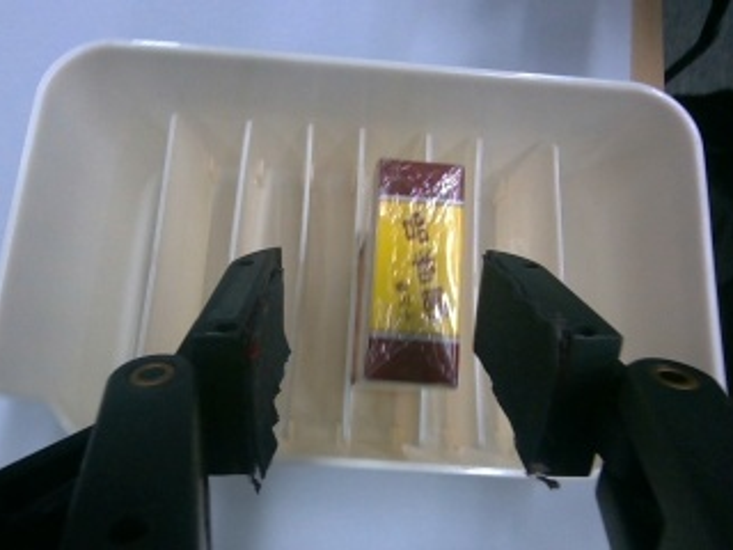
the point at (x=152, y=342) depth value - 18.1 cm
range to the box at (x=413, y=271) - 12.5 cm
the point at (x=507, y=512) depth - 23.6 cm
